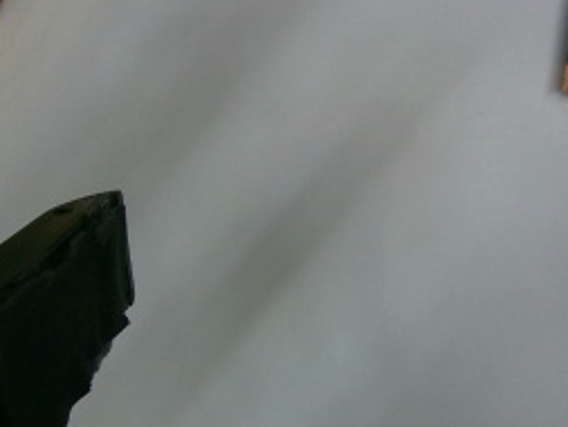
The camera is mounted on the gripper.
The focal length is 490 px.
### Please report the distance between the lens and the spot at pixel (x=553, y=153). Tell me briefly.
Its depth is about 21.2 centimeters.

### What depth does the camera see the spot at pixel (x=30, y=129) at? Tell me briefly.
The depth is 24.3 centimeters.

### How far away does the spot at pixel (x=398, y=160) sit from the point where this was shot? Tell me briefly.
Somewhere near 22.1 centimeters.

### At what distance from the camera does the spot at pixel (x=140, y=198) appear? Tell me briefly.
I'd say 23.9 centimeters.

